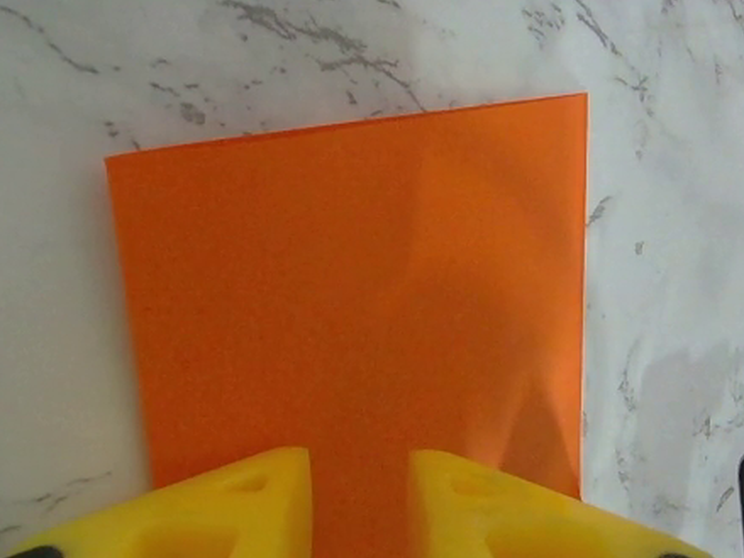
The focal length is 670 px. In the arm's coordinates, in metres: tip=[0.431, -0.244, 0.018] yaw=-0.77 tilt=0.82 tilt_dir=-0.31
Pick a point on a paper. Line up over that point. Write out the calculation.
Paper: pixel (349, 297)
Where the gripper would land: (336, 471)
Error right in the picture ~ 0.002 m
Error up in the picture ~ 0.025 m
Picture right, in the arm's axes = (cos(yaw), sin(yaw)) = (cos(-0.77), sin(-0.77)) = (0.718, -0.696)
Picture up, in the arm's axes = (-sin(yaw), cos(yaw)) = (0.696, 0.718)
Move = error right * picture right + error up * picture up = 0.002 * (0.718, -0.696) + 0.025 * (0.696, 0.718) = (0.019, 0.017) m
Target = tip + move = (0.431, -0.244) + (0.019, 0.017) = (0.450, -0.227) m
Distance to move = sqrt(0.019**2 + 0.017**2) = 0.025 m
Lined up already (within 0.02 m)? 0.025 >= 0.02, so no
